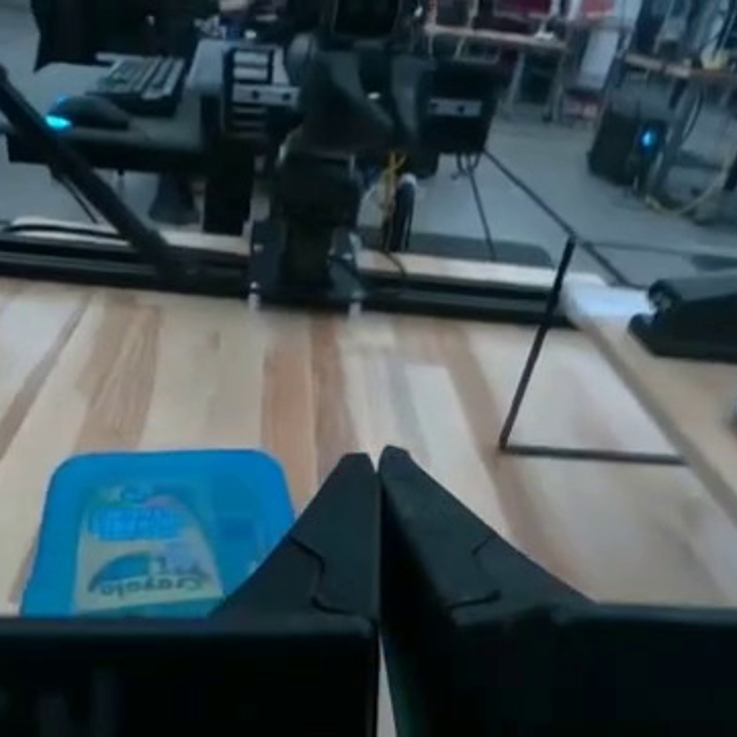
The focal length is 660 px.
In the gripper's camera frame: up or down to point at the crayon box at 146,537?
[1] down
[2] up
1
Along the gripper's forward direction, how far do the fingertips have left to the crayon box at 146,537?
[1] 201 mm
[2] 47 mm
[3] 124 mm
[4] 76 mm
1
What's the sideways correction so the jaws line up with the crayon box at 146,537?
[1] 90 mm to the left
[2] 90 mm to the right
1
